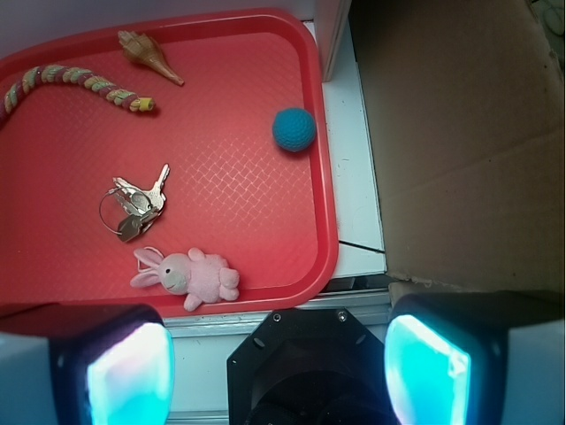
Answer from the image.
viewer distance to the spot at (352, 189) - 29.3 cm
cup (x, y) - Not in this picture
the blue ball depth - 26.9 cm
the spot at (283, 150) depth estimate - 29.7 cm
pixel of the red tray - (329, 221)
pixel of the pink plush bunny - (188, 276)
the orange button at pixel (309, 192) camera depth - Not in the image
